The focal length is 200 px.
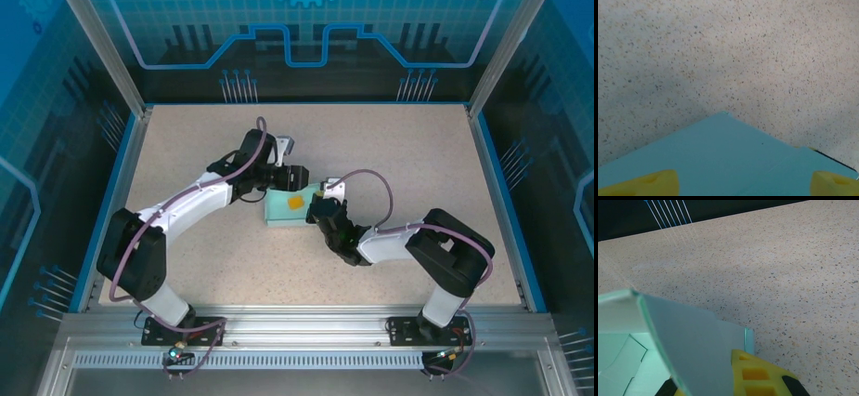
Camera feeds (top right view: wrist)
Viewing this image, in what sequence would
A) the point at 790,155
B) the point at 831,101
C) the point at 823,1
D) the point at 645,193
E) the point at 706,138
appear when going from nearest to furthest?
the point at 645,193 → the point at 790,155 → the point at 706,138 → the point at 831,101 → the point at 823,1

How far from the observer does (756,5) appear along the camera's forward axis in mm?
328

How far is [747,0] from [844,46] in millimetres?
222

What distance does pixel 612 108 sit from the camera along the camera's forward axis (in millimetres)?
215

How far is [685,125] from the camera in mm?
239

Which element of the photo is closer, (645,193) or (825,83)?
(645,193)

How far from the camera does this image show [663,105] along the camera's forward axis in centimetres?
23.5

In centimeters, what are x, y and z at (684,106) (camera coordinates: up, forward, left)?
(-1.0, 24.4, 5.2)

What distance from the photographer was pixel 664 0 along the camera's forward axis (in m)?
0.268

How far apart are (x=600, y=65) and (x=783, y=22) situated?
276 mm

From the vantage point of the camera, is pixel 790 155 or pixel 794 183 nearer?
pixel 794 183

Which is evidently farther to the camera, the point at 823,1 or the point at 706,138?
the point at 823,1

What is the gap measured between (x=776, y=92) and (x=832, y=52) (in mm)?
167

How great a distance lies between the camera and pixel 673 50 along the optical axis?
0.256m

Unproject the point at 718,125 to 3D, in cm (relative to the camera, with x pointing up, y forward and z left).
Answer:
(-2.9, 21.4, 1.1)

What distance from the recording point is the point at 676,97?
243 mm

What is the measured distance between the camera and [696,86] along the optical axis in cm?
25.6

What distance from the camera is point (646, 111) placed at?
22.6cm

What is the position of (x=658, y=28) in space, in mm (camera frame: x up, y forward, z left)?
(85, 255, 85)

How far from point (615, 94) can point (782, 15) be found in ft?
0.925

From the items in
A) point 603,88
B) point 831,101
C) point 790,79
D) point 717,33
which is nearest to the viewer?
point 603,88

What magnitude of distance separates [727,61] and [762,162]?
0.546 feet

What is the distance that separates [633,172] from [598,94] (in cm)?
9.6
